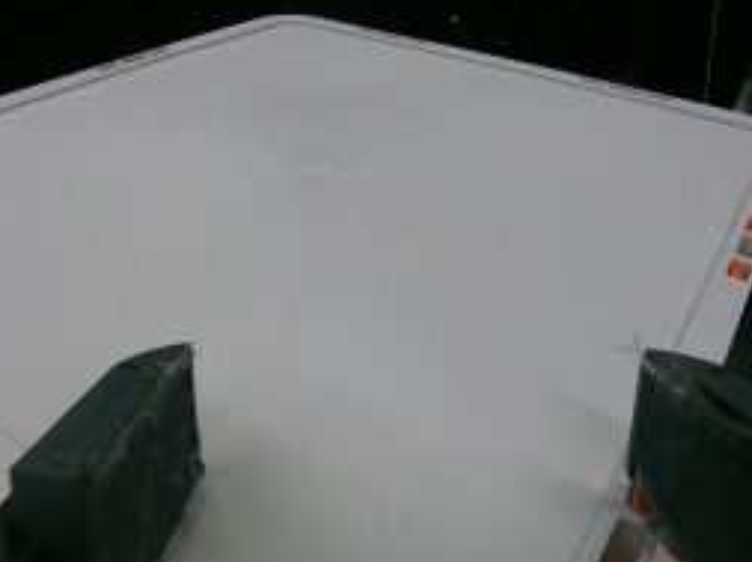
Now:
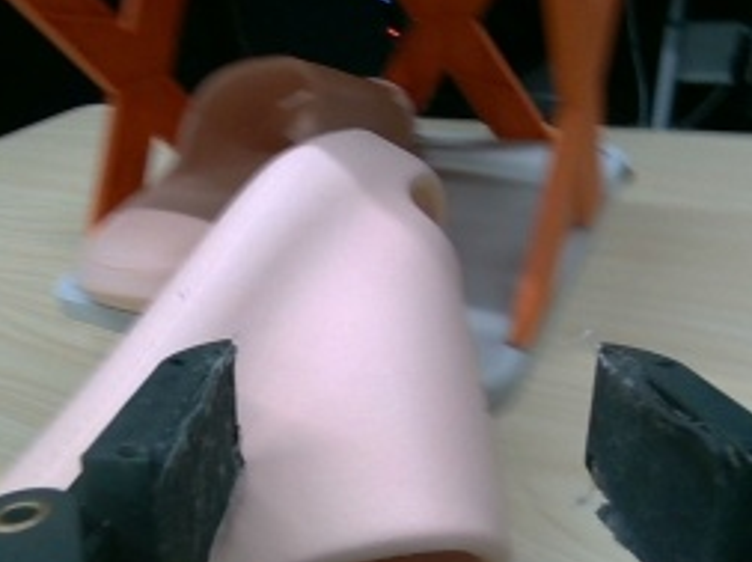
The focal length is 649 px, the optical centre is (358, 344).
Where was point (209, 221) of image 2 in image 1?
hidden
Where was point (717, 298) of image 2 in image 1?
out of view
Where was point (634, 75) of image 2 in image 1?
hidden
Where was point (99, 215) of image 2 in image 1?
out of view
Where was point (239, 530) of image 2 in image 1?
moved
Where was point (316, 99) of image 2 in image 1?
hidden
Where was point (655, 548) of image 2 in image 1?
on the gripper
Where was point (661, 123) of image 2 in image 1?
hidden
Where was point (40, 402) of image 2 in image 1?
out of view
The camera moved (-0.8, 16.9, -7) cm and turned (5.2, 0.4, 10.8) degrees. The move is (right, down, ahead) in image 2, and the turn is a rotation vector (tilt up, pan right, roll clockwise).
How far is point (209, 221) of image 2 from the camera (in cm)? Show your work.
Same point in image 1: hidden, so can't triangulate
Depth: about 29.9 cm
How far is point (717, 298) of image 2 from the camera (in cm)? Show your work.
Same point in image 1: out of view, so can't triangulate
Depth: about 27.8 cm
